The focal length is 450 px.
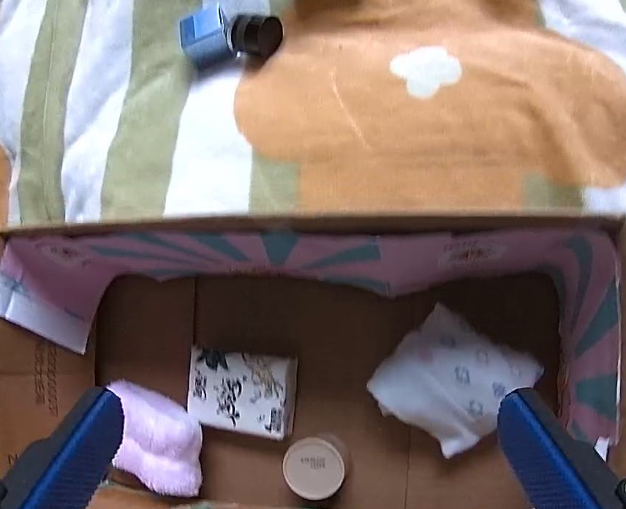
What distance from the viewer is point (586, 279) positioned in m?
0.174

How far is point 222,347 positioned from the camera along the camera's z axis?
269mm

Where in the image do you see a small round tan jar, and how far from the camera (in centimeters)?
[316,466], 22.2 centimeters

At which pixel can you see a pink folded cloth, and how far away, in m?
[159, 447], 0.231 m

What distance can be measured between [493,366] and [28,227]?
24.8cm

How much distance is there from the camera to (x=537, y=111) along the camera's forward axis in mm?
233

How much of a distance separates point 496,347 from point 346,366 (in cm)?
8.6

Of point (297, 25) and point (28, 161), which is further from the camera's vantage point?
point (28, 161)

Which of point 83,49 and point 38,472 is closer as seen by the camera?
point 38,472

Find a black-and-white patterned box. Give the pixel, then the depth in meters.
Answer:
(243, 389), 0.243 meters

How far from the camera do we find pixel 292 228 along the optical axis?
173 mm

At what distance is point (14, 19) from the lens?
37.1 centimetres

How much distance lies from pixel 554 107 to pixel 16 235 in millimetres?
324

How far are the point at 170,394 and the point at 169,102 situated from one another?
0.227 m

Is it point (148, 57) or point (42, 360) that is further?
point (148, 57)

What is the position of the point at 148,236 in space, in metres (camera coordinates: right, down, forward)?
(-0.076, -0.009, 0.199)

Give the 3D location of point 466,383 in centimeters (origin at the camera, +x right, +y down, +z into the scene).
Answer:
(7.2, 5.9, 19.3)

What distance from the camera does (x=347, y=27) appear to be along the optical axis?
0.306 metres

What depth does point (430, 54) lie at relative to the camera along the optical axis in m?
0.269

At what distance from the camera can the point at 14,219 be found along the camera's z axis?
37.9 cm

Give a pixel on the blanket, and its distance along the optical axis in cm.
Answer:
(453,118), 25.0 cm

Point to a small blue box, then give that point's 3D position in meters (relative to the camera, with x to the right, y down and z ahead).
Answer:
(201, 36), at (-0.087, -0.172, 0.316)

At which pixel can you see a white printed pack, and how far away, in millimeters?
(453, 377), 196 millimeters
